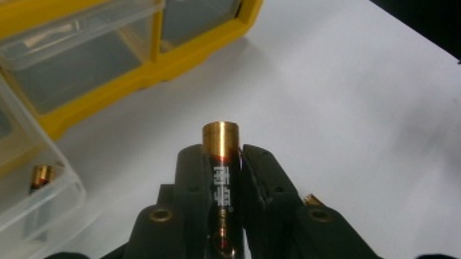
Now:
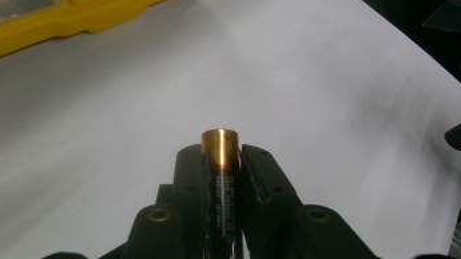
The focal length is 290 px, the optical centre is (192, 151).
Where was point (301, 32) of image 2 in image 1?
[343, 62]
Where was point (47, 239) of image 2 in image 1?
hidden
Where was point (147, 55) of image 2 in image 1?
[210, 96]
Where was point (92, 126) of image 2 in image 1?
[172, 160]
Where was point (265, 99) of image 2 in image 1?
[312, 129]
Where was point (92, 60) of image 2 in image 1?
[168, 104]
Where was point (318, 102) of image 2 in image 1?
[361, 128]
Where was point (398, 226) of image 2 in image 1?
[443, 244]
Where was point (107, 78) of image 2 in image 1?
[180, 118]
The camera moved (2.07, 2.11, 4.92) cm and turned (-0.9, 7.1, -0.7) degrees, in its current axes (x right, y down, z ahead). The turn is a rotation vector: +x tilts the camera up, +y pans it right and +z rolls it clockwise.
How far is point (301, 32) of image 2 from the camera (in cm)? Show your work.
In image 1: (343, 62)
Lens distortion: small
Corrected for the turn = (343, 62) rotated by (0.9, -7.1, 0.7) degrees = (301, 64)
Shift in y = 64 − 32 = 32 px
Pixels from centre = 64 − 151 = -87 px
Depth = (focal length × move down − pixels from centre × move ahead) / shift = (290 × 2.11 − (-87) × 4.92) / 32 = (611.9 − (-428.04)) / 32 = 1039.94 / 32 = 32.5 cm
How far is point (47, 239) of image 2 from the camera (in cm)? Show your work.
In image 1: hidden, so can't triangulate
Depth by eye ≈ 16.3 cm
